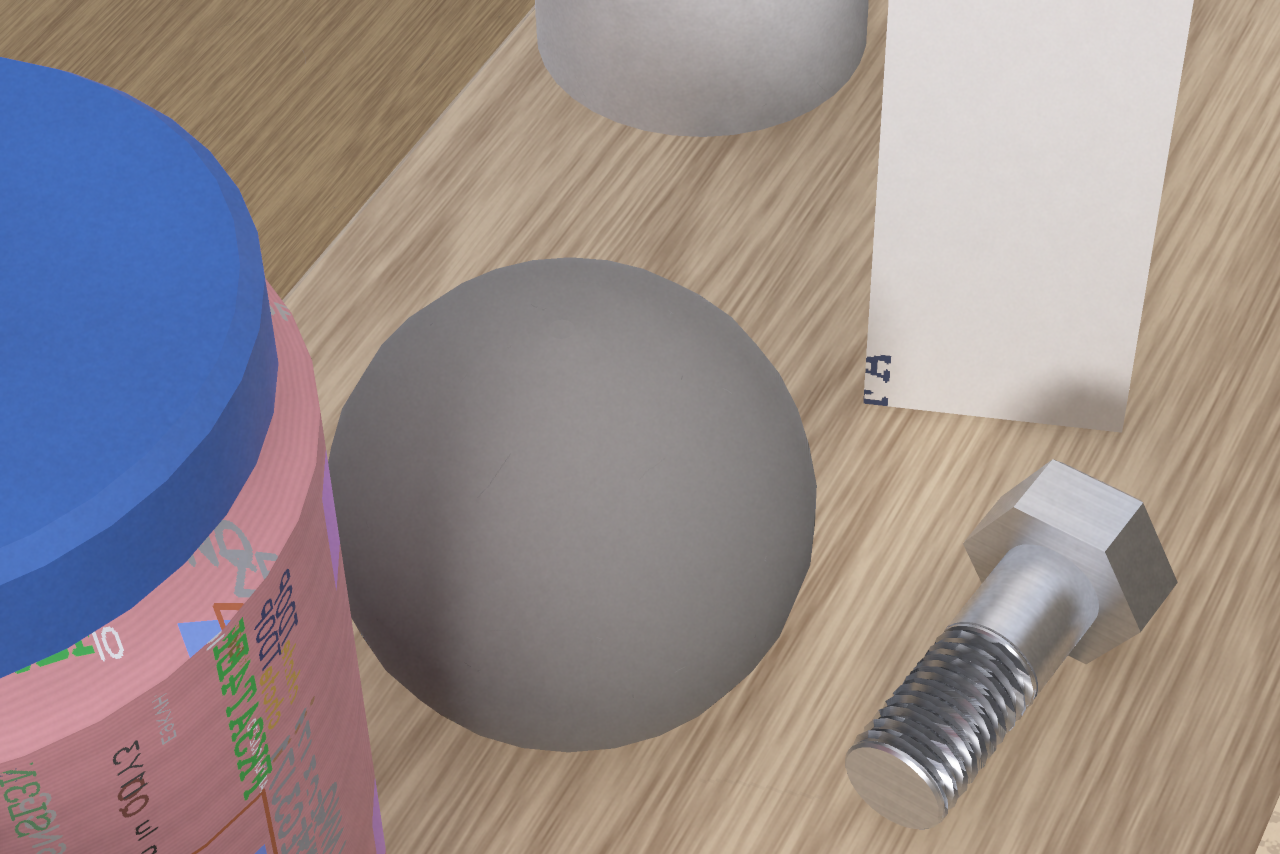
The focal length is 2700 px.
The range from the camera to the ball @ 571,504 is 33.4 centimetres.
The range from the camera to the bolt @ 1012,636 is 36.7 centimetres.
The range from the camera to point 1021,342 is 40.9 centimetres.
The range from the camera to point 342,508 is 35.1 centimetres.
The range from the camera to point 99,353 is 23.9 centimetres.
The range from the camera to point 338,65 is 164.0 centimetres.
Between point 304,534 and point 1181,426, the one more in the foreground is point 304,534.
